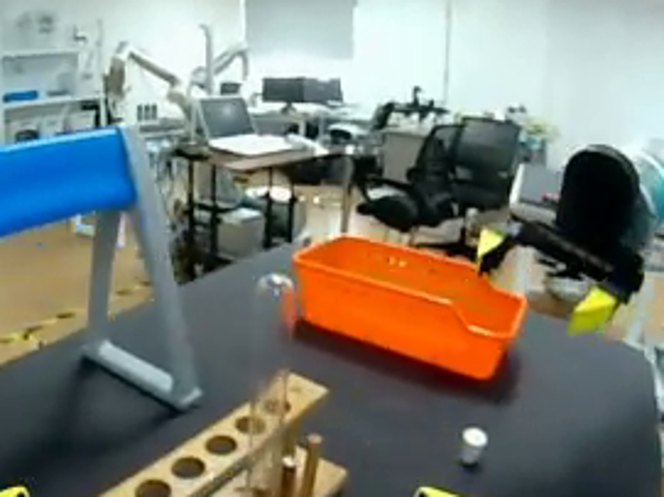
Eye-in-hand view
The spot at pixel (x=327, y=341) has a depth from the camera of 645 millimetres.
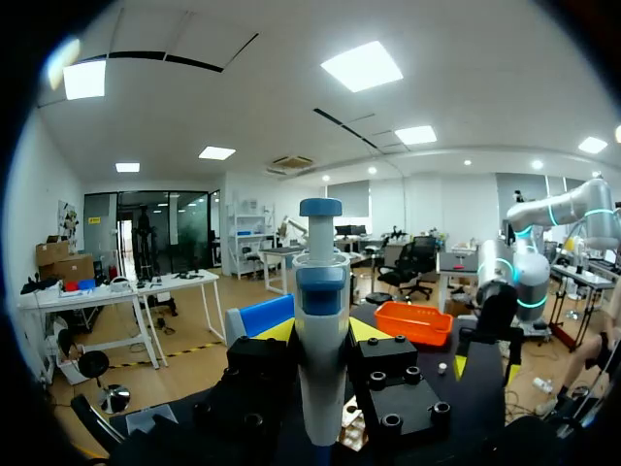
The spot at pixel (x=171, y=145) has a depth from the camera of 2549 millimetres.
